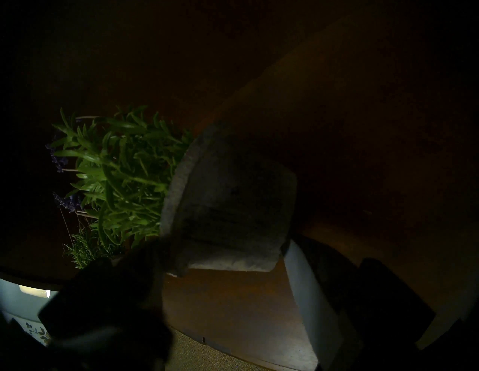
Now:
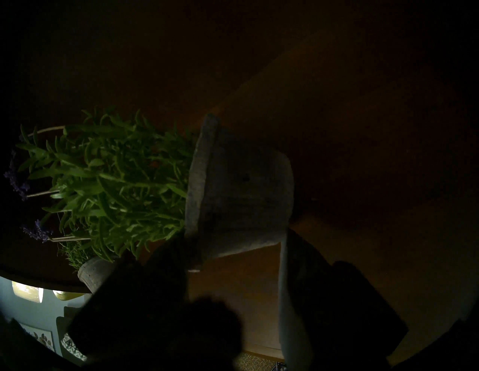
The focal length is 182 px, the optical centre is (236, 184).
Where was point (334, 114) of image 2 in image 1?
[386, 107]
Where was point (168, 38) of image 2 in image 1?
[179, 14]
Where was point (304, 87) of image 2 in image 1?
[345, 73]
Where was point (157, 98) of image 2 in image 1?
[165, 86]
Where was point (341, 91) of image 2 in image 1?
[391, 81]
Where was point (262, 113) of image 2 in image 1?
[291, 102]
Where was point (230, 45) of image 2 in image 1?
[253, 23]
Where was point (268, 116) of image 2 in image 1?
[300, 106]
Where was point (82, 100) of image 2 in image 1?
[81, 91]
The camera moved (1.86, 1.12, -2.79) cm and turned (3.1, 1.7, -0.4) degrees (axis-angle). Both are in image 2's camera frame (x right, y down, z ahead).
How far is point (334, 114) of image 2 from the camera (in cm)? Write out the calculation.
Same point in image 1: (386, 107)
Lens distortion: too large to triangulate
Estimated depth ≈ 13.7 cm
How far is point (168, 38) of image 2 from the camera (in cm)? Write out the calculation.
Same point in image 1: (179, 14)
Lens distortion: too large to triangulate
Estimated depth ≈ 17.0 cm
